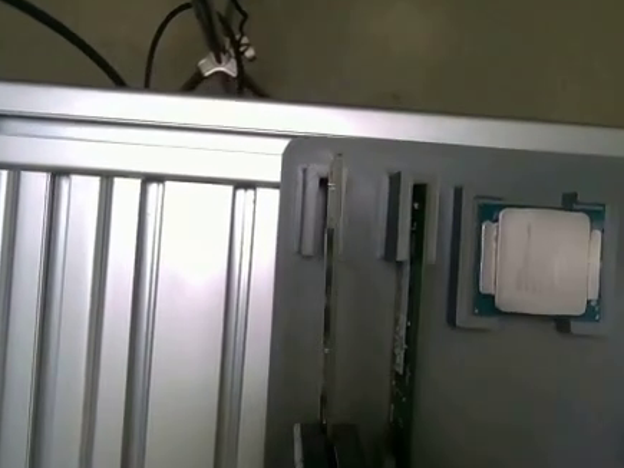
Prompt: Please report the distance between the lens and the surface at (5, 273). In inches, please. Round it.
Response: 9 inches

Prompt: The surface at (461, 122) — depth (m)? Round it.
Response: 0.25 meters

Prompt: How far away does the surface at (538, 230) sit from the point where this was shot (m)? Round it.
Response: 0.23 meters

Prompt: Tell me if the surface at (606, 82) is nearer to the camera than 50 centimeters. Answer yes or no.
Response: No

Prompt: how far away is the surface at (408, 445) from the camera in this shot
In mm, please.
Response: 227 millimeters

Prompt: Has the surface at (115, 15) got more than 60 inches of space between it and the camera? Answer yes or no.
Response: No

